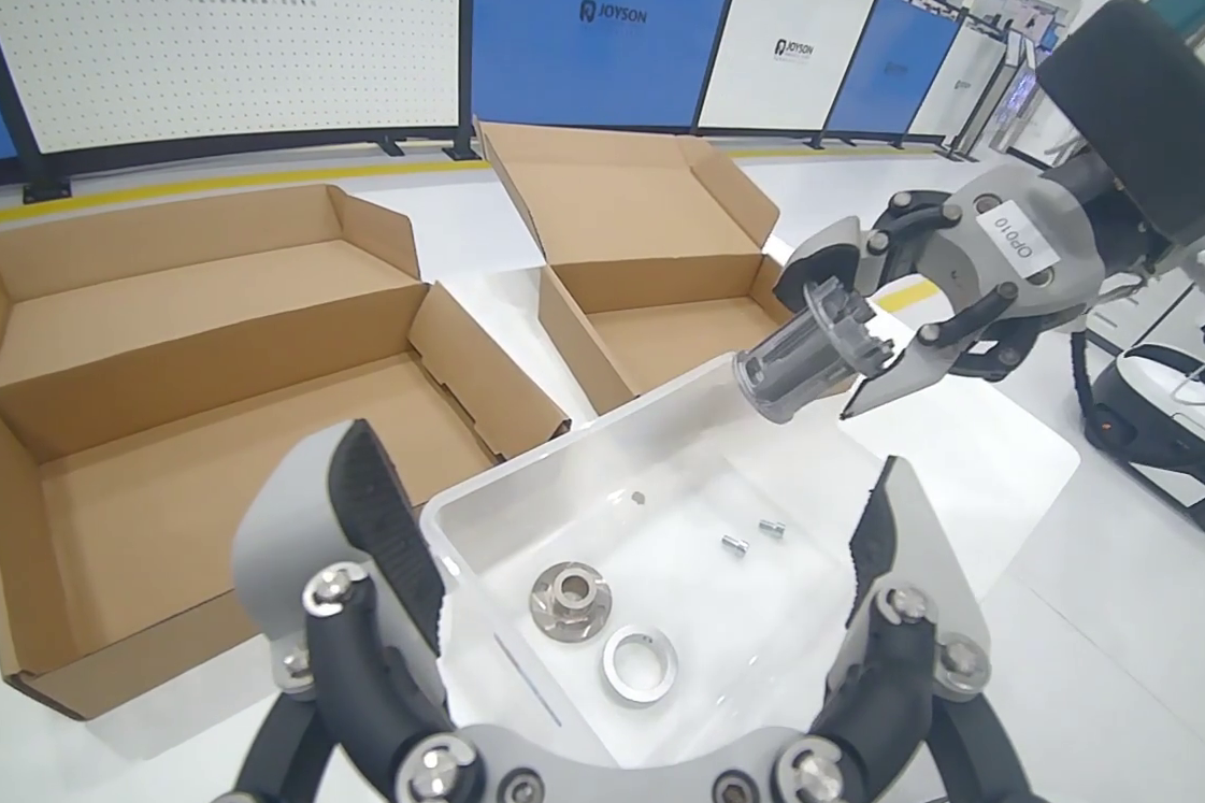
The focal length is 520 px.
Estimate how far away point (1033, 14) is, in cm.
321.9
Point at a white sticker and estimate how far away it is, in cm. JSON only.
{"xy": [1007, 223], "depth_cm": 21.4}
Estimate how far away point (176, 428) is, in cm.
39.0
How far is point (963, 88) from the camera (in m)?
3.629
